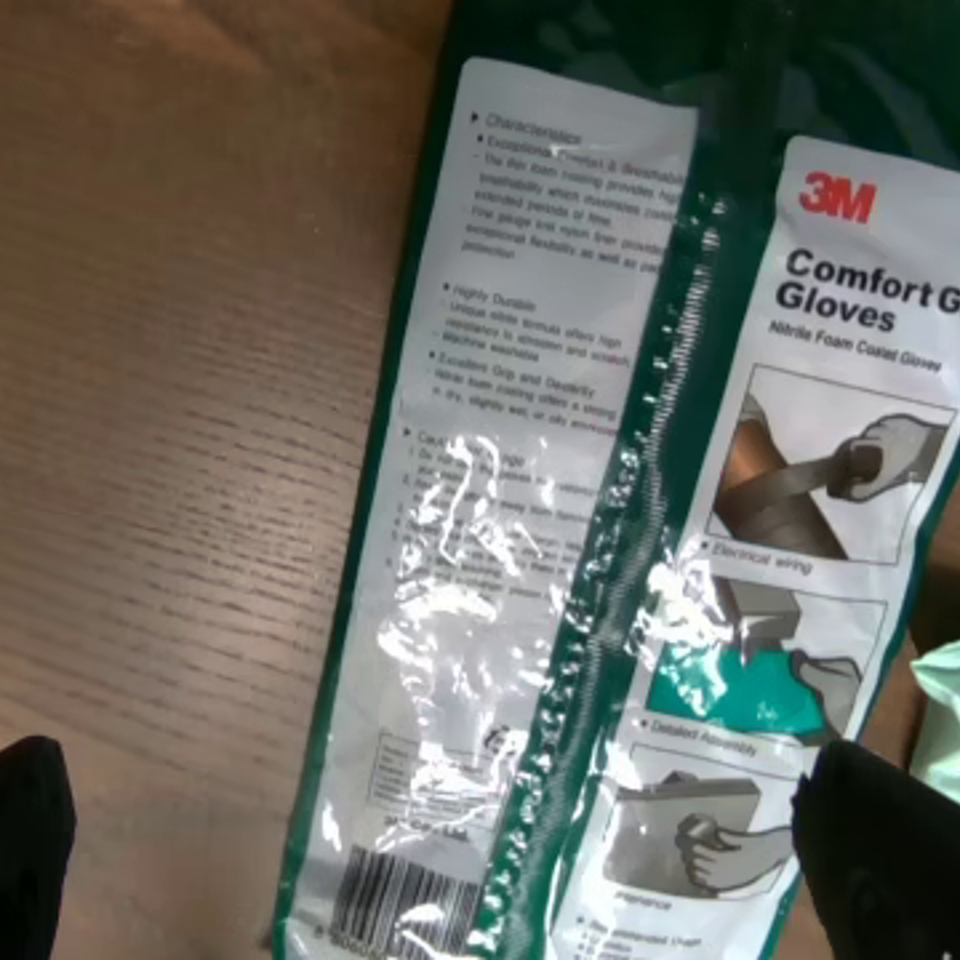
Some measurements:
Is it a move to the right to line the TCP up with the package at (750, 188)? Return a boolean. True
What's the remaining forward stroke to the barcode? Approx. 85 mm.
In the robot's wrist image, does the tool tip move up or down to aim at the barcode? Down.
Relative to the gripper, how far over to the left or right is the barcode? Left: 5 mm.
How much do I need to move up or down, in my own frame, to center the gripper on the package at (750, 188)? Up: 48 mm.
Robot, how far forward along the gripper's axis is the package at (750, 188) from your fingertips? Approx. 115 mm.
